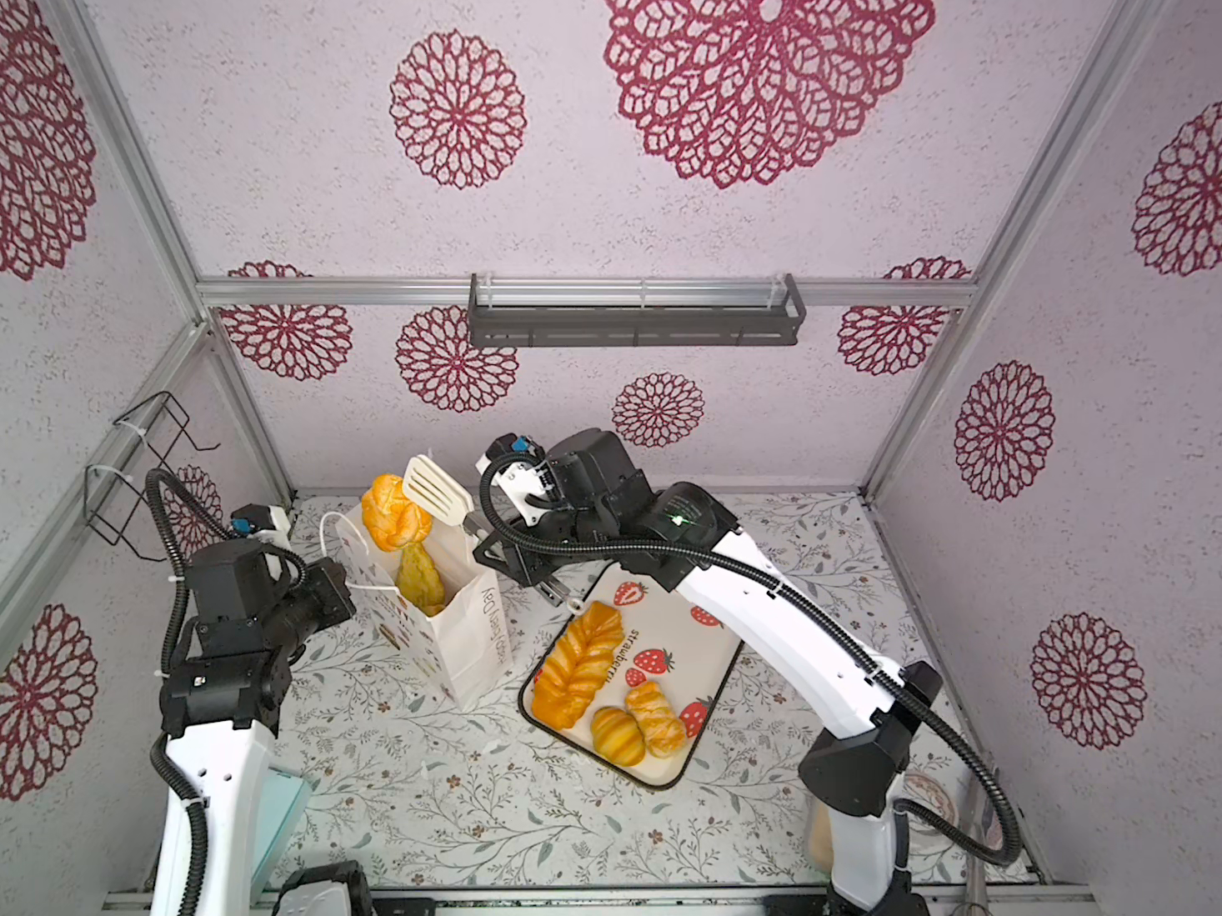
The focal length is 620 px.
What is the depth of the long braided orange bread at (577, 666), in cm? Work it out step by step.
Real size ≈ 22.6 cm
Edge pixels: (542, 727), (612, 606)
Apparent size = sqrt((612 - 542)^2 + (727 - 606)^2) = 140 px
Depth = focal length * real size / apparent size = 620 * 22.6 / 140 = 100.1 cm
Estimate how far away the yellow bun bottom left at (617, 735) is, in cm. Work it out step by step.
Real size ≈ 8.9 cm
Edge pixels: (594, 712), (640, 758)
Apparent size = sqrt((640 - 594)^2 + (758 - 712)^2) = 65 px
Depth = focal length * real size / apparent size = 620 * 8.9 / 65 = 84.9 cm
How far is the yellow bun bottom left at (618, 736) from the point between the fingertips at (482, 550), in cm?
35.5
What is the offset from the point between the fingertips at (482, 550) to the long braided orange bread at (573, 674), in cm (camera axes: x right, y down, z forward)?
11.2, 19.1, 24.7
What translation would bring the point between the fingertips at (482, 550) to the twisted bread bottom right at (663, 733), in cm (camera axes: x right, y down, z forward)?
23.9, 26.0, 17.5
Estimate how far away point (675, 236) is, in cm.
90.3
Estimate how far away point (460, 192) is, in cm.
85.4
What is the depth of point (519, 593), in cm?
108.7
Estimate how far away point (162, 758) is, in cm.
45.2
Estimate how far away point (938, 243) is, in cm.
91.4
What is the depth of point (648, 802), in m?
0.862
